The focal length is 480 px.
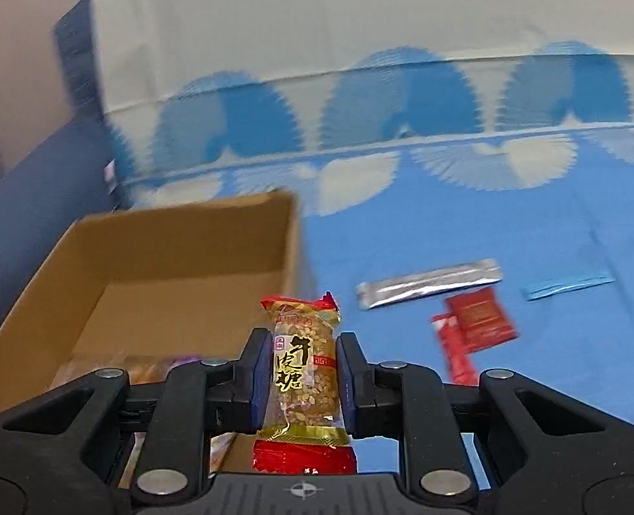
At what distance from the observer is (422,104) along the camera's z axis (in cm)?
73.9

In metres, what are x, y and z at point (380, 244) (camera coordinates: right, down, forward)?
(0.081, -0.017, 0.609)

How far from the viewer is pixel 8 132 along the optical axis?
1016 millimetres

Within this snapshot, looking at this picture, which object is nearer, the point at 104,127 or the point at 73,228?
the point at 73,228

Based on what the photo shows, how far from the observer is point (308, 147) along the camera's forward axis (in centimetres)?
78.7

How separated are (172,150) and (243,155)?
126mm

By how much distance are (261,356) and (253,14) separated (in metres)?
0.709

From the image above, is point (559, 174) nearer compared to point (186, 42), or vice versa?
point (559, 174)

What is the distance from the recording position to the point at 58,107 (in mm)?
976

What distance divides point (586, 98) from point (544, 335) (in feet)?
1.624

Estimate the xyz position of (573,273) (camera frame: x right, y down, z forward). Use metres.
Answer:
(0.290, 0.021, 0.489)

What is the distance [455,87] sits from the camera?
722 mm

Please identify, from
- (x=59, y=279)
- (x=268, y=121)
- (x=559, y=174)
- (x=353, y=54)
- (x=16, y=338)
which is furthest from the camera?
(x=268, y=121)

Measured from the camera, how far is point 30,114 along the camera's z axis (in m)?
0.986

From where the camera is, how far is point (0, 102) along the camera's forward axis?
964 mm

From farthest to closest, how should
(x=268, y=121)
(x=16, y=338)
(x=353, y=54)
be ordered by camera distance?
(x=268, y=121) > (x=353, y=54) > (x=16, y=338)

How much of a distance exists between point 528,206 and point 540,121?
0.227m

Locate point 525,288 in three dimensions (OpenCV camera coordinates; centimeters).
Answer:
(22.7, 3.5, 49.2)

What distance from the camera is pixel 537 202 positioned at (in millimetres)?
602

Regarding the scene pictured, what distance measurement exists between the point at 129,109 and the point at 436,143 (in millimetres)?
521

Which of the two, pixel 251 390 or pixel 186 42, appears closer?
pixel 251 390

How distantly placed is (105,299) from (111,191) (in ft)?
0.889

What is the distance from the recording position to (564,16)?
0.644m
